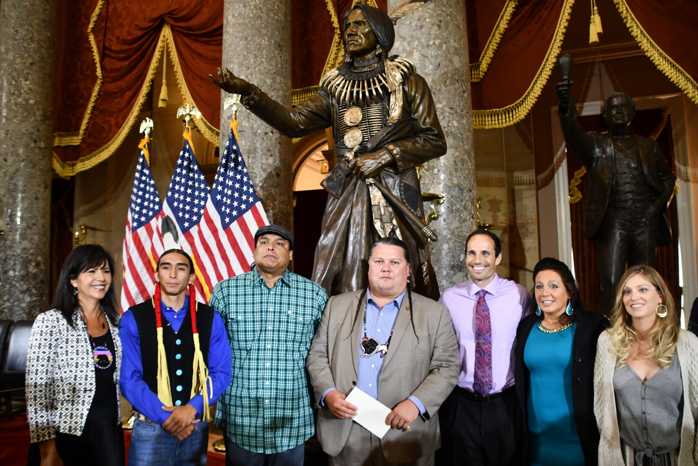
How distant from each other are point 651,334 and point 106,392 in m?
2.29

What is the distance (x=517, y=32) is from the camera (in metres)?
5.77

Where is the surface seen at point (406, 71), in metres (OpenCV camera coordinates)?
(0.32, -0.90, 3.05)

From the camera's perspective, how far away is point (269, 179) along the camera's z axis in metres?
4.93

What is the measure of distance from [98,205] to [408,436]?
28.2 feet

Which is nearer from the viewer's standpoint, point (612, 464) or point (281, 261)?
point (612, 464)

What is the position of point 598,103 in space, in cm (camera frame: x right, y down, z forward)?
(362, -189, 798)

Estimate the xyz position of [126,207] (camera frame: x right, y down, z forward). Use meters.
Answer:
(-3.83, -0.43, 9.45)

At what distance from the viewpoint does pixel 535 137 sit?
26.4 feet

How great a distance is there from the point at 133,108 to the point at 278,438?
5883mm

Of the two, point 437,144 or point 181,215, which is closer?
point 437,144

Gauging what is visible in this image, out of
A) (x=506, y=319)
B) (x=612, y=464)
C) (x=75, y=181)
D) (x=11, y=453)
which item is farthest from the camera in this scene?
(x=75, y=181)

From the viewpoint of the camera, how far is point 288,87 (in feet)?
17.5

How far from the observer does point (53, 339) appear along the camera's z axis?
7.57 ft

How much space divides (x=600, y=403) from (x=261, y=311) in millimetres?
1485

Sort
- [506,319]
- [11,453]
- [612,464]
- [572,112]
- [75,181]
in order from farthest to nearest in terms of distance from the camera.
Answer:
[75,181] → [11,453] → [572,112] → [506,319] → [612,464]

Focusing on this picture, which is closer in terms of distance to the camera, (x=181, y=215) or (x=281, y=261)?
(x=281, y=261)

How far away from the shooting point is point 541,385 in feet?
7.82

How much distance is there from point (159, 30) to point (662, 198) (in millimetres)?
6044

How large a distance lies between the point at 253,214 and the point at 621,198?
2.77 metres

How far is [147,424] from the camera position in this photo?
228 centimetres

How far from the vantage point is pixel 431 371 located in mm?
2311

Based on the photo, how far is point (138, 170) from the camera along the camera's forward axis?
4574mm
